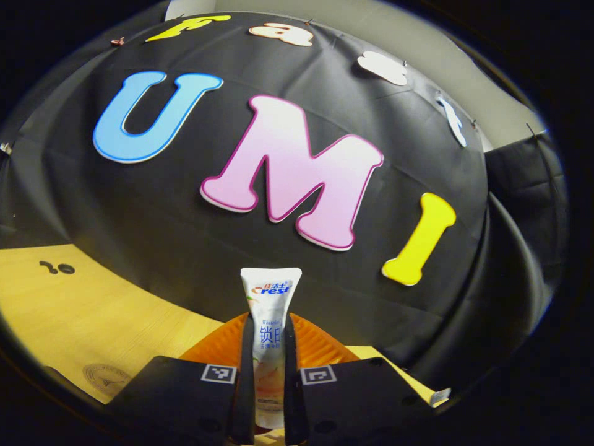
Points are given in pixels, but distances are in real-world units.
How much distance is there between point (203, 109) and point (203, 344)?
48.2 cm

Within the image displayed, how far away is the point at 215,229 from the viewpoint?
0.389 meters

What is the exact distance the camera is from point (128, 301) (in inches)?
12.44

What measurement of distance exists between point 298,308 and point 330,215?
26.6cm

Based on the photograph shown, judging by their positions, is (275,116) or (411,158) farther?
(411,158)

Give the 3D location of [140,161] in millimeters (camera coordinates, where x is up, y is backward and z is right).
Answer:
(163, -321, -342)

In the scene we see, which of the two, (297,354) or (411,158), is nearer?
(297,354)

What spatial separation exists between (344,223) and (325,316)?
0.920 ft

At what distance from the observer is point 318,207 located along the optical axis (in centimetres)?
42.8

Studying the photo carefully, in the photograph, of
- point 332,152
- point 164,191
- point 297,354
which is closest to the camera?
point 297,354

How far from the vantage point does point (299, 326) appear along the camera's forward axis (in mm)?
117

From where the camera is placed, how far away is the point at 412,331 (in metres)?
0.569

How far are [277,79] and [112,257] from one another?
0.698 meters

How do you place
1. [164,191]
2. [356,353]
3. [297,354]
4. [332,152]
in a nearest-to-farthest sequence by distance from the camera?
[297,354] → [164,191] → [332,152] → [356,353]

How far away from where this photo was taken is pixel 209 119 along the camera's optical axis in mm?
353

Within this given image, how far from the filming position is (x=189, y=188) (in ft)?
1.199

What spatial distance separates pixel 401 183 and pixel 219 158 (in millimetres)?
457

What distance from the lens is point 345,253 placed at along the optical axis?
1.501 feet

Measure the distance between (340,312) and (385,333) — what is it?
0.841ft

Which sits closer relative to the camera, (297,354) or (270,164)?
(297,354)

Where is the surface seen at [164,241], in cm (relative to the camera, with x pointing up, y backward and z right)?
(-4.5, -37.0, -29.3)

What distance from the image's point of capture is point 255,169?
39.0cm

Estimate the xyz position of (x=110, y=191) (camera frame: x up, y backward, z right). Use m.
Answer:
(0.093, -0.316, -0.447)
